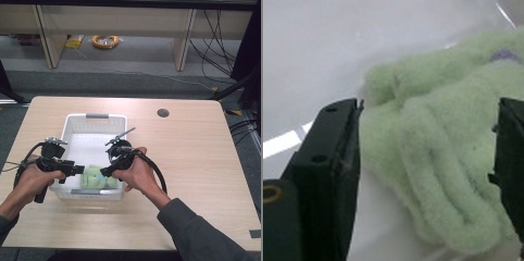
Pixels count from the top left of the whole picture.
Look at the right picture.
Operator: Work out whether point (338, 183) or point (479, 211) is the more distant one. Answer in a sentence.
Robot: It would be point (479, 211).
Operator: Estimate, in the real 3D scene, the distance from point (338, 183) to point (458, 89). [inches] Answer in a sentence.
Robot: It's about 3.6 in.
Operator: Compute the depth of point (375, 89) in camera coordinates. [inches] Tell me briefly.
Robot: Close to 7.1 in.
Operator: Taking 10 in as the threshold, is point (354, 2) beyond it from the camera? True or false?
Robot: False
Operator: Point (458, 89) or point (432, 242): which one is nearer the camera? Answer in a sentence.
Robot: It's point (458, 89).
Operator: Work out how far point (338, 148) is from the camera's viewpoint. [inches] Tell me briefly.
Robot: Estimated at 3.1 in.
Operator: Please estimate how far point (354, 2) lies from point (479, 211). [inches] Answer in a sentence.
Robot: My estimate is 5.3 in.
